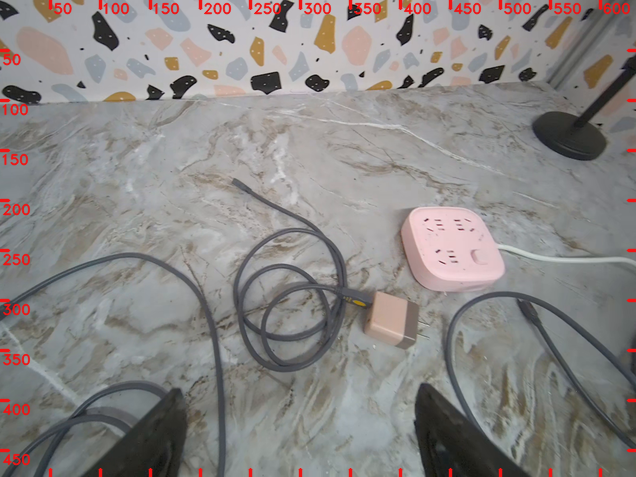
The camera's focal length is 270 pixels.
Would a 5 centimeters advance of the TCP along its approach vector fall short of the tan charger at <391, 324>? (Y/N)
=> Y.
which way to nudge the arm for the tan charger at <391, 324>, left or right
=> Right.
